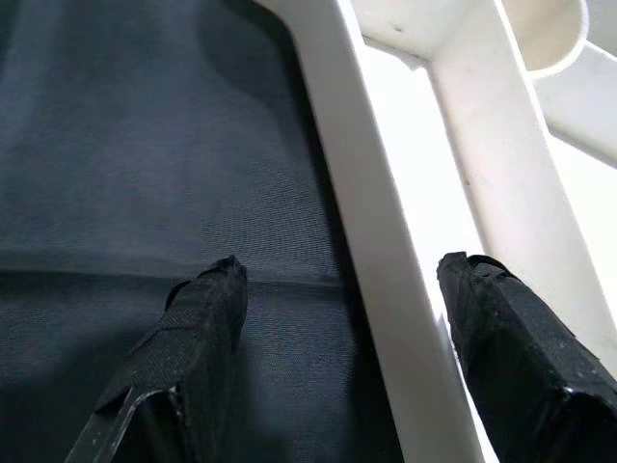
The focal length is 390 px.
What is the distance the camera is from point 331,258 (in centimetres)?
14.4

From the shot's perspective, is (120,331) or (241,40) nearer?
(120,331)

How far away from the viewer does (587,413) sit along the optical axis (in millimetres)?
57

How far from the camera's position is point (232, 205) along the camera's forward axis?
0.14 meters

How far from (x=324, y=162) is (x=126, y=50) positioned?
85 mm

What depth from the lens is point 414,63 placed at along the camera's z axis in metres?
0.20

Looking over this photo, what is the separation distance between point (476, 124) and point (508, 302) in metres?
0.14

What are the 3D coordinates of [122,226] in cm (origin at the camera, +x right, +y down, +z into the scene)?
(-5.9, -0.1, 12.1)

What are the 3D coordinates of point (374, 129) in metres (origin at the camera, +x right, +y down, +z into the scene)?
(0.018, -0.029, 0.113)

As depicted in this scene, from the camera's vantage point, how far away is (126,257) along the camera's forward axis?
11.8cm

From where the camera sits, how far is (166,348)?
0.217 feet

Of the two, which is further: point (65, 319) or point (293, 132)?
point (293, 132)

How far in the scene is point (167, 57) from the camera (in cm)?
15.0

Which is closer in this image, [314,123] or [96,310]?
[96,310]

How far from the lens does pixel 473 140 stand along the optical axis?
18.9 centimetres

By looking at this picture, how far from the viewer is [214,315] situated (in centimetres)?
7.7

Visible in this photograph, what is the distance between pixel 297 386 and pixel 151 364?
0.07 metres

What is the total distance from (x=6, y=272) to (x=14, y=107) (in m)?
0.05

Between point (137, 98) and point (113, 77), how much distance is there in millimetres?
11

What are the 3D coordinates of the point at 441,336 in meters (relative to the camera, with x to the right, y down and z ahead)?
(0.032, 0.026, 0.098)

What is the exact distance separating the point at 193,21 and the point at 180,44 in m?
0.01
